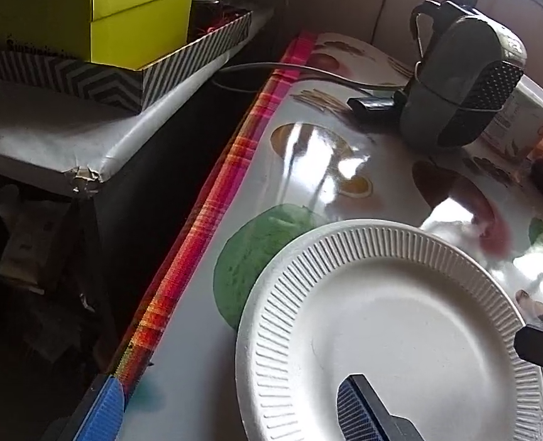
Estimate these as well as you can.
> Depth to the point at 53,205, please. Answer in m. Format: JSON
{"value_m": 0.440}
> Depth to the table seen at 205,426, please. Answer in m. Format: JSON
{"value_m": 0.133}
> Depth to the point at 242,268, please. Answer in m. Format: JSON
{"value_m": 0.188}
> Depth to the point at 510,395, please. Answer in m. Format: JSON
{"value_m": 0.165}
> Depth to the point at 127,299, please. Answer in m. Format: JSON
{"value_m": 0.400}
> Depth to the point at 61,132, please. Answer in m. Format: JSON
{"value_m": 0.240}
